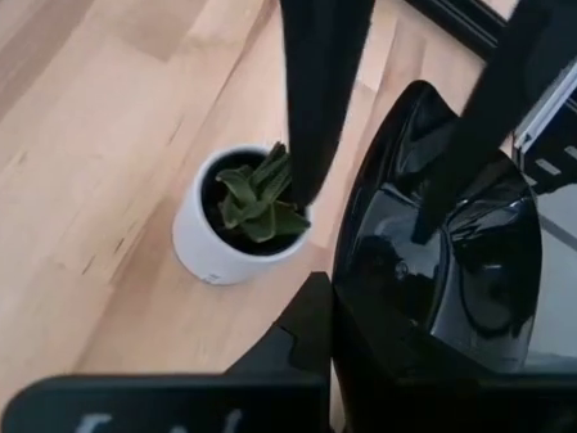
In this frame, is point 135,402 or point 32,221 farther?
point 32,221

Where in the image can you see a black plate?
(436, 262)

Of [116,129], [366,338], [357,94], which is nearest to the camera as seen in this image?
[366,338]

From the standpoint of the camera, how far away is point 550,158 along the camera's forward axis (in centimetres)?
63.1

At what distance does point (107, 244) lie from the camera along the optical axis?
0.273 m

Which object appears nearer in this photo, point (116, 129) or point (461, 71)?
point (116, 129)

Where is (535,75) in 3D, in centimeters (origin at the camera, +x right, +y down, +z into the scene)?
(4.9, -2.8, 8.1)

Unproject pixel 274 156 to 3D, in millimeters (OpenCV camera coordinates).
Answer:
(-8, -35, 243)

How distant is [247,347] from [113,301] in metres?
0.094

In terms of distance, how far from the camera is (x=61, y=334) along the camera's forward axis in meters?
0.245

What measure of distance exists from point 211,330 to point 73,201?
12.4cm

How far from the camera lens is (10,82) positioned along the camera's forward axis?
280 millimetres

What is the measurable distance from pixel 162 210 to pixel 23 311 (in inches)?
4.08

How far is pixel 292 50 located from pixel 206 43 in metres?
0.297

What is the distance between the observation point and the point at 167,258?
286 mm

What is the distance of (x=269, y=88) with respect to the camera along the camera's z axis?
0.373 metres

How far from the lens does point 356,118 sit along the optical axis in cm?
40.8

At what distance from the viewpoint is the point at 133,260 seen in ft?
0.905
